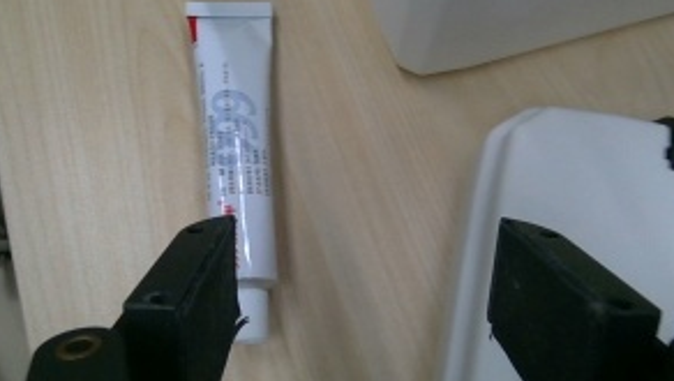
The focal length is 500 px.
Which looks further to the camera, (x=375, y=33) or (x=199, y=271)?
(x=375, y=33)

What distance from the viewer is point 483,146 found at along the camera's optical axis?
0.584 feet

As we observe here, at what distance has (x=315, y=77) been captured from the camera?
8.07 inches

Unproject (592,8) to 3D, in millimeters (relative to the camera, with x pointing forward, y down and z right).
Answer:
(185, -65, 91)

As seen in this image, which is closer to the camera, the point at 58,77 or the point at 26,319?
the point at 26,319

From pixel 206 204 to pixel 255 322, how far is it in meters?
0.052

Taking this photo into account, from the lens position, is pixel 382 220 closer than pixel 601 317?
No

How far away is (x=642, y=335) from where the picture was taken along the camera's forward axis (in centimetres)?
6.8

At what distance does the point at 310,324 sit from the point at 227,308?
8.4cm

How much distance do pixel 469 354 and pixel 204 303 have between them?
0.100 meters

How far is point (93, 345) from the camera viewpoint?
2.49 inches

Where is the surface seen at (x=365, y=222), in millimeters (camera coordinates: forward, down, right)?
(184, 12, 10)

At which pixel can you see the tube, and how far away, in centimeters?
(238,135), 17.4 centimeters

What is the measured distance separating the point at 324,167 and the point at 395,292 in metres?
0.054

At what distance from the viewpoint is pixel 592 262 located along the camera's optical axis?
0.082 m

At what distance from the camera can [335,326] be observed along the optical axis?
0.558ft

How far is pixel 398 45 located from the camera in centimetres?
19.0

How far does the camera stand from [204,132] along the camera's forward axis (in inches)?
7.03
